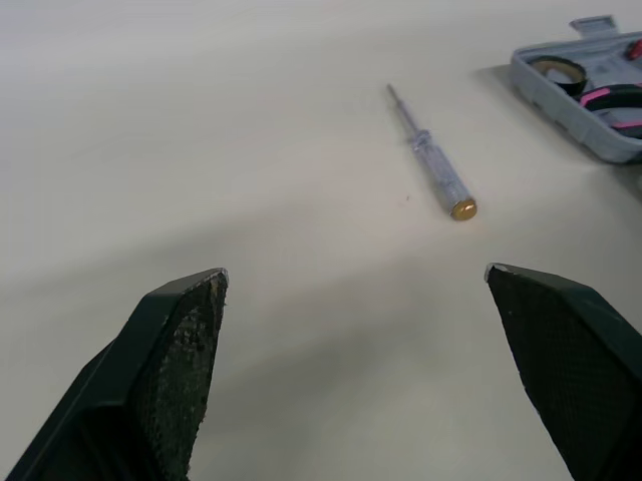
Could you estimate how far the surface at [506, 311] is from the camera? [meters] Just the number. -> 0.097
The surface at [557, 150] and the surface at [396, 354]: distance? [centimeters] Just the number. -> 18.1
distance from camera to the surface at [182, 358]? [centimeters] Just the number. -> 7.1
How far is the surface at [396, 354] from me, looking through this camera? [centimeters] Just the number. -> 15.0
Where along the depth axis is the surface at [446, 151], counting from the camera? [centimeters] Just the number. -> 24.0
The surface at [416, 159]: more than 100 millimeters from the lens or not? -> yes
